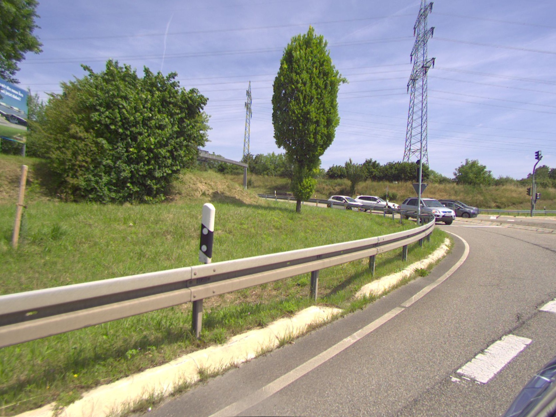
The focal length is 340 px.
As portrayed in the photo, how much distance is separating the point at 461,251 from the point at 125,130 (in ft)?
39.1

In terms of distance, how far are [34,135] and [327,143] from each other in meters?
10.9

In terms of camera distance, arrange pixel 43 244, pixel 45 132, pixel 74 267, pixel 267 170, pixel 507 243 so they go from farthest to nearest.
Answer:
pixel 267 170 → pixel 507 243 → pixel 45 132 → pixel 43 244 → pixel 74 267

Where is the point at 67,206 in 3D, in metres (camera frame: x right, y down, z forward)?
(-6.66, -0.06, 10.73)

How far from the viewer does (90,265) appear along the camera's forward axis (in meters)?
6.08

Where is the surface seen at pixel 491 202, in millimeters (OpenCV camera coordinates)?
(33333, -966, 54943)

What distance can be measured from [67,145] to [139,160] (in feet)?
7.72

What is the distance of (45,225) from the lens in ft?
24.2

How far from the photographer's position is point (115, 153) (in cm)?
1230

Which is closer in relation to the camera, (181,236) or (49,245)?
(49,245)

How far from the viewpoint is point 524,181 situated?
62194mm

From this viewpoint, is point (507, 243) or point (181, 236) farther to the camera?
point (507, 243)

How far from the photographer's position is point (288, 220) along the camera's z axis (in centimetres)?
1302

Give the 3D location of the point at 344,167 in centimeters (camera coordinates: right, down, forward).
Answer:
(1320, -795, 6947)

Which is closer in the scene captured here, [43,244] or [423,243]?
[43,244]

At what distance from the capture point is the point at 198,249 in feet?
26.5

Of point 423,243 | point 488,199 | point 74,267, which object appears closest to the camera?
point 74,267

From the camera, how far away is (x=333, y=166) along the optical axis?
229ft

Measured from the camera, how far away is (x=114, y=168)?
40.6 feet

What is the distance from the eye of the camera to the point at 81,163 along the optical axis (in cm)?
1173

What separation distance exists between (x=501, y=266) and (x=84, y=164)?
12777 millimetres

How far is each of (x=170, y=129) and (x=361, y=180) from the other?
171 ft

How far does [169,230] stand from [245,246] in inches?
81.2
